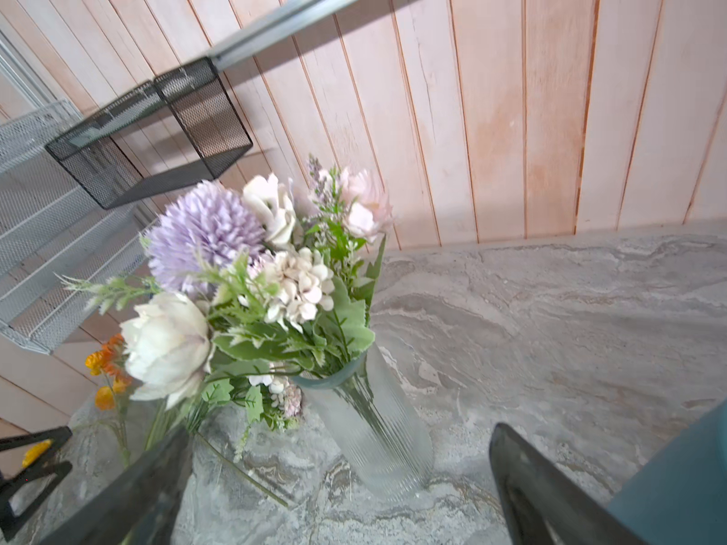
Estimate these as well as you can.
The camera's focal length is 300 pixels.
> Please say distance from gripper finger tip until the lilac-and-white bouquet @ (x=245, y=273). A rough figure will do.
0.07 m
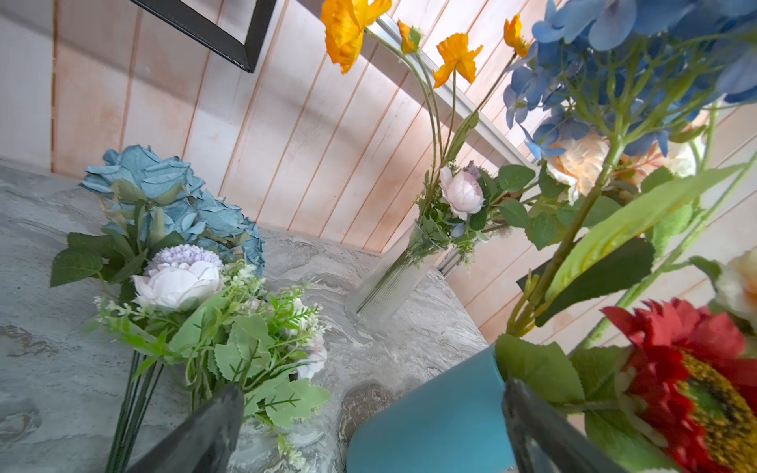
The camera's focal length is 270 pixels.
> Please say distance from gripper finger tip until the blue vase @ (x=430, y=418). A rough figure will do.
0.18 m
